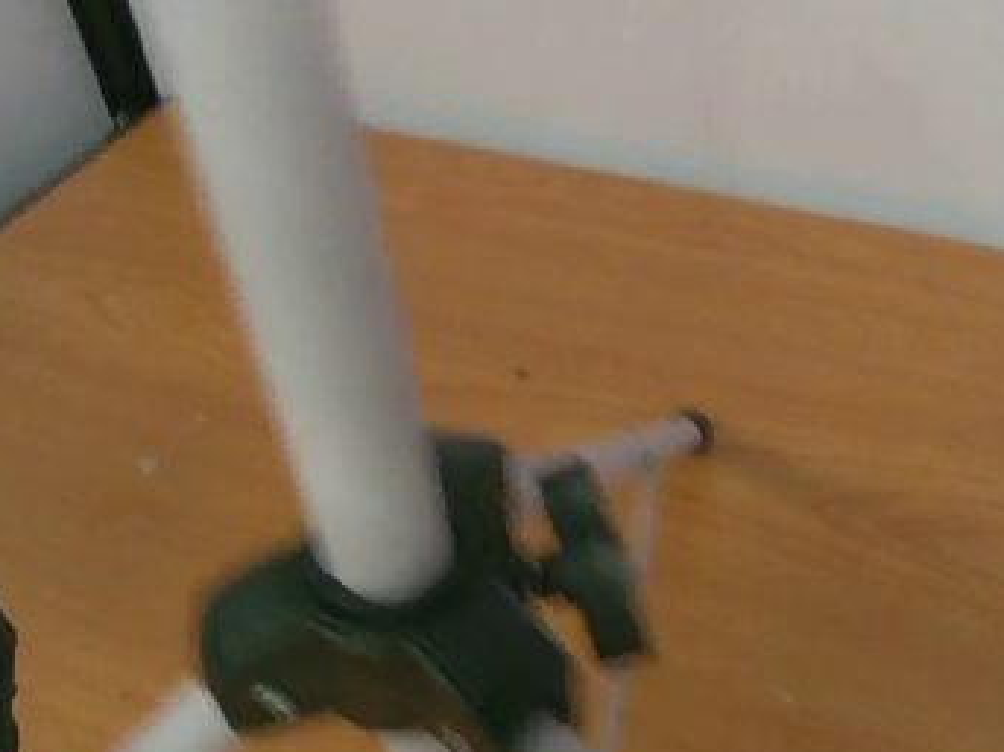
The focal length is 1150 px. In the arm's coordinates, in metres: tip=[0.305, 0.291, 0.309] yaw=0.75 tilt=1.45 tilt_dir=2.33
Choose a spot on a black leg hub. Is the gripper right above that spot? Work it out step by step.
Black leg hub: pixel (396, 630)
Going straight down, the gripper lands: below the image
Gap right in the image ≈ -0.031 m
Gap up in the image ≈ 0.045 m
Image right, in the arm's axes = (cos(yaw), sin(yaw)) = (cos(0.75), sin(0.75)) = (0.732, 0.682)
Image up, in the arm's axes = (-sin(yaw), cos(yaw)) = (-0.682, 0.732)
Move = gap right × image right + gap up × image up = -0.031 × (0.732, 0.682) + 0.045 × (-0.682, 0.732) = (-0.053, 0.012) m
New position = tip + move = (0.305, 0.291) + (-0.053, 0.012) = (0.252, 0.303) m
Distance to move = √((-0.053)² + 0.012²) = 0.054 m
Lined up (within 0.02 m)? 0.054 ≥ 0.02, so no
